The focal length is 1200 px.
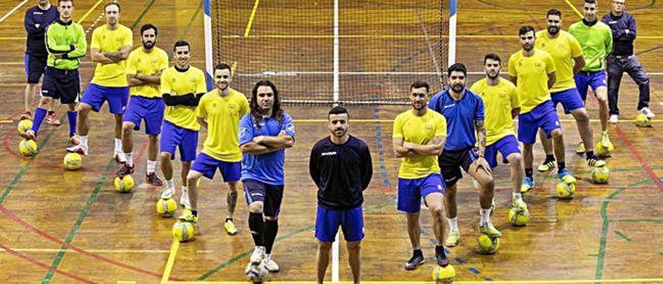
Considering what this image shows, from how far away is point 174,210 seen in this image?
50.1ft

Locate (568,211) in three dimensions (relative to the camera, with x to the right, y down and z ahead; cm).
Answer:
(305, 89, 1541)

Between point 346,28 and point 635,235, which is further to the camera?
point 346,28

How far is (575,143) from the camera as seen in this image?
1811 centimetres

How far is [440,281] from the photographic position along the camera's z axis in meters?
13.4

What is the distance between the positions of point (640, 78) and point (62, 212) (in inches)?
362

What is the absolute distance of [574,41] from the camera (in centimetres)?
1619

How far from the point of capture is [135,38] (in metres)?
24.3

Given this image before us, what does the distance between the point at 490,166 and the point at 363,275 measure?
7.79 ft

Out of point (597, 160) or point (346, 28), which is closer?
point (597, 160)

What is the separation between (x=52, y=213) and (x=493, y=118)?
574cm

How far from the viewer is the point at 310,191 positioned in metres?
16.3

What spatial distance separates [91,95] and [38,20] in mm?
2240

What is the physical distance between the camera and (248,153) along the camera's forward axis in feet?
43.4

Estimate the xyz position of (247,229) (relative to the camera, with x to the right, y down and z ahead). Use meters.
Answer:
(-1.04, 1.09, 14.85)

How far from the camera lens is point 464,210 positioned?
15.5 metres

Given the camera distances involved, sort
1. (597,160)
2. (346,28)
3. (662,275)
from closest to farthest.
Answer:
(662,275) < (597,160) < (346,28)

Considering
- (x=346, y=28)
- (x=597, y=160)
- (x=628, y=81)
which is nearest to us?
(x=597, y=160)

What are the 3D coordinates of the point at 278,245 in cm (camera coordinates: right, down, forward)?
(-63, 125, 1443)

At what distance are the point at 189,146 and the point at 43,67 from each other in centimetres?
471

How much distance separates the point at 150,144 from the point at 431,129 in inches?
181

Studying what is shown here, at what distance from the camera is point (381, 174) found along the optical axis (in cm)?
1689
